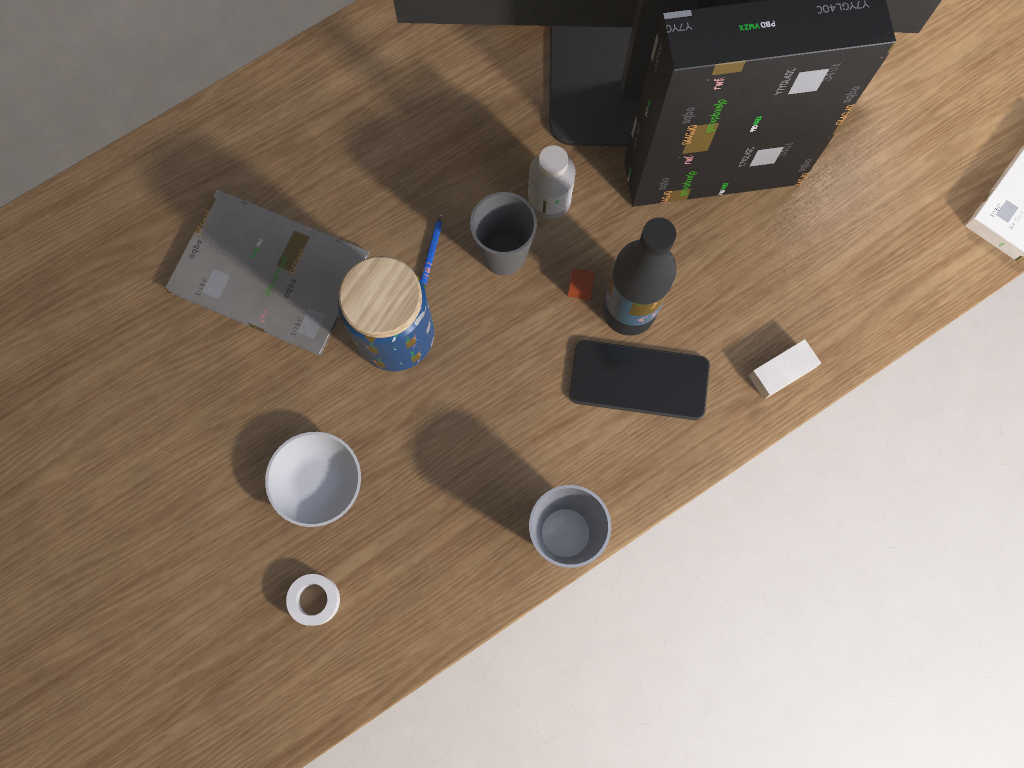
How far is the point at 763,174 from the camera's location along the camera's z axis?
113.0 cm

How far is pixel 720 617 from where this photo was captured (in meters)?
1.78

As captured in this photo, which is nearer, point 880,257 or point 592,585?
point 880,257

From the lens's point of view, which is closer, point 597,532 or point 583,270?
point 597,532

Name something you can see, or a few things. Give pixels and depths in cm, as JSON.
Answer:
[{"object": "bowl", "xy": [313, 479], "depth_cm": 109.5}, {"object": "cup", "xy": [503, 231], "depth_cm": 114.6}]

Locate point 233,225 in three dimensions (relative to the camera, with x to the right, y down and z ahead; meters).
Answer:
(-0.310, -0.176, 1.151)

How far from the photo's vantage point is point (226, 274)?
113.8 cm

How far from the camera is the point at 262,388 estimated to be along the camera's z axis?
1.12 m

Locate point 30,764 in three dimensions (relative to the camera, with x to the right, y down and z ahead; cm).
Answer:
(-48.1, 38.0, 103.4)

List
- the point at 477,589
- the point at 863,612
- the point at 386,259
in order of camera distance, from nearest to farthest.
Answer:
the point at 386,259, the point at 477,589, the point at 863,612

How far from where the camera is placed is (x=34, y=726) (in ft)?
3.42

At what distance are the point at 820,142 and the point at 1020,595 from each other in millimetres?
1103

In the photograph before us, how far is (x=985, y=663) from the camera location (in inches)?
69.53

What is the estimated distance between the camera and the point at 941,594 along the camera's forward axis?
1791mm

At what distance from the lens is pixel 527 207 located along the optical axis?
1070 mm

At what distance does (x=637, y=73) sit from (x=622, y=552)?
926 mm

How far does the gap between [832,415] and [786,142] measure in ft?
2.98

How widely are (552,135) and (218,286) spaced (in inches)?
16.22
